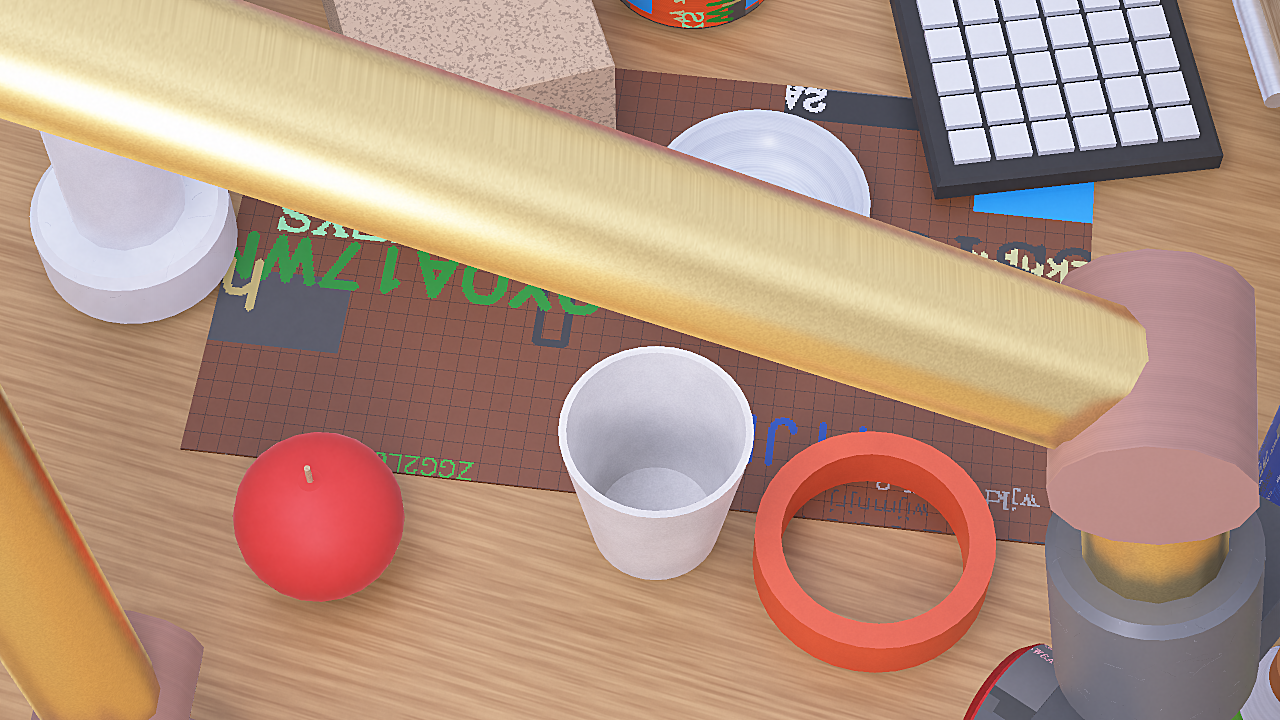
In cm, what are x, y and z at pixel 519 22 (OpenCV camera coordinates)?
(-5.2, -14.5, 107.2)

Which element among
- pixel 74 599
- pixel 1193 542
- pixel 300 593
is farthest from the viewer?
pixel 300 593

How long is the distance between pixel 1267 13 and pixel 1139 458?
582 mm

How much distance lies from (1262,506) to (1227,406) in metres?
0.173

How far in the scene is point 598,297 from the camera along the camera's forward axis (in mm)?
583

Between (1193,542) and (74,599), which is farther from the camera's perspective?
(74,599)

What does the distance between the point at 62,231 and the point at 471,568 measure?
23.0 centimetres

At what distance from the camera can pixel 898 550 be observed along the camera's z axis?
1034 millimetres

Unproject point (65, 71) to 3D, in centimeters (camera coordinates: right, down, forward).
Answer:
(-12.0, -6.0, 52.1)

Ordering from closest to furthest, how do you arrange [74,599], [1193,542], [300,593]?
[1193,542], [74,599], [300,593]

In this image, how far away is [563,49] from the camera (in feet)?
3.495

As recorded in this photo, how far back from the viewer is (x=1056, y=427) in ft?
2.058

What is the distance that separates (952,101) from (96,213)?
381mm

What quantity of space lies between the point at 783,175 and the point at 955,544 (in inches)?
7.56

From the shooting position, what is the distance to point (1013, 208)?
1.117 meters

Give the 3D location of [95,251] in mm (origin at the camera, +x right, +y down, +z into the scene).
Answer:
(-232, -46, 1065)

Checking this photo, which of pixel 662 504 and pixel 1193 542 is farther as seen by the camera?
pixel 662 504

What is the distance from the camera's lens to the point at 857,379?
0.611m

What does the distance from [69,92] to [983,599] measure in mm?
573

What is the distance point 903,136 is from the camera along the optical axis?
1.137 meters

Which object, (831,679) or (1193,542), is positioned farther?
(831,679)

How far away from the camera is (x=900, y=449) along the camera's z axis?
102.9 cm

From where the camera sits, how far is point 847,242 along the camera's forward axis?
1.956 ft
